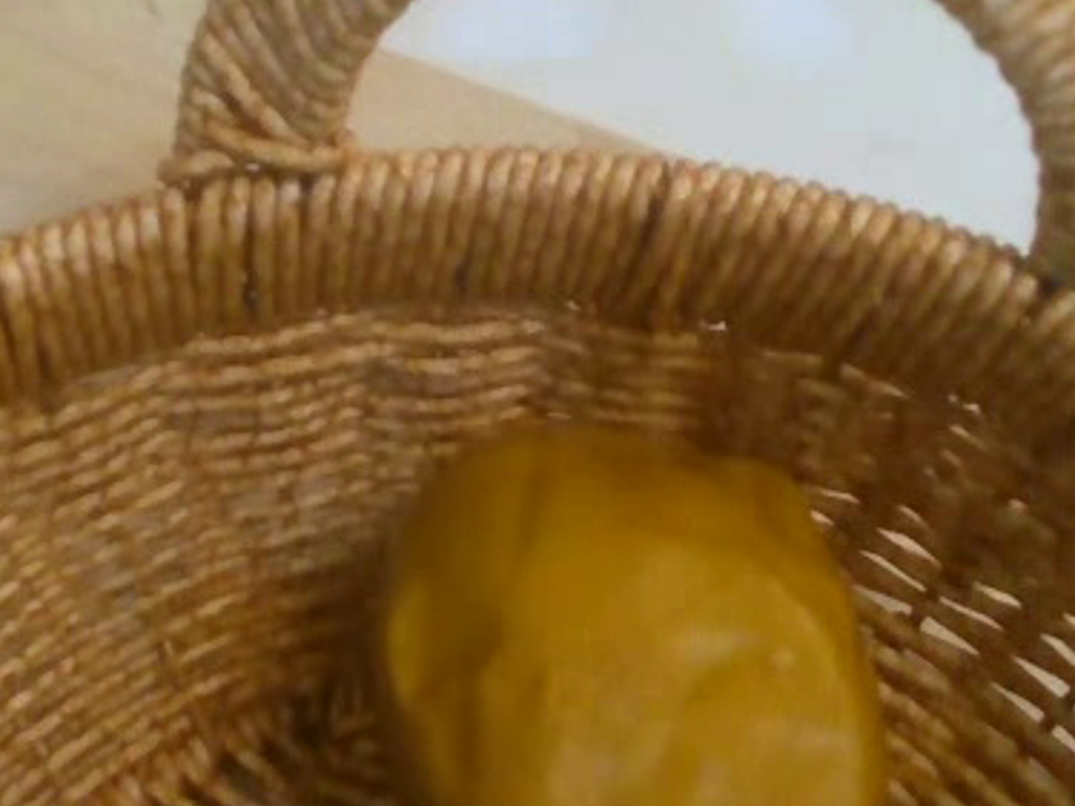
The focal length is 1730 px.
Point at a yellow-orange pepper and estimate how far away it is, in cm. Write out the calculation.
Pixel: (649, 752)
Edge pixels: (402, 804), (885, 743)
Apparent span = √((885 - 402)² + (804 - 743)²) = 487 px
Actual span ≈ 5.5 cm
Distance from the camera = focal length · actual span / apparent span = 1730 · 5.5 / 487 = 19.5 cm
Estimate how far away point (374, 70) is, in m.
0.285
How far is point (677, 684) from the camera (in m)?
0.192
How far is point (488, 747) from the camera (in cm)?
19.3
